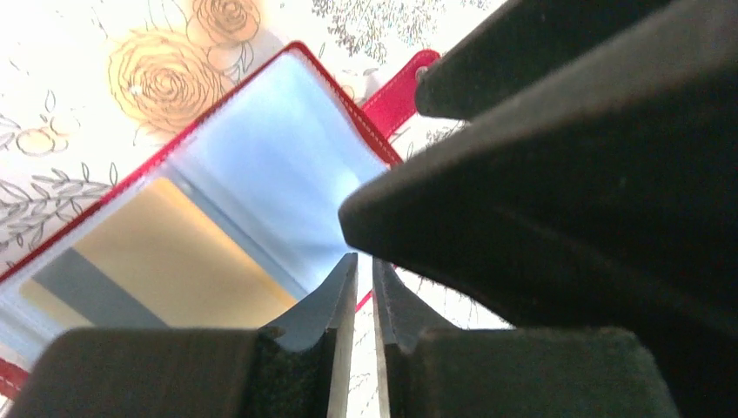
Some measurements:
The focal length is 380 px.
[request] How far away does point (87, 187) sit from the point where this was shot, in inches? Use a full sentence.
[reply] Point (87, 187) appears at a camera distance of 5.2 in.
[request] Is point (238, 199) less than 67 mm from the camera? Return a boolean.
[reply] False
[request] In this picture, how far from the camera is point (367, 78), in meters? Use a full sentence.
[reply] The estimated depth of point (367, 78) from the camera is 0.190 m.
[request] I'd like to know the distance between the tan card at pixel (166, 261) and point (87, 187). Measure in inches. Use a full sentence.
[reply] Going straight from the tan card at pixel (166, 261) to point (87, 187) covers 1.6 in.
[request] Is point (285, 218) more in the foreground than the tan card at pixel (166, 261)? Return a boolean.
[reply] False
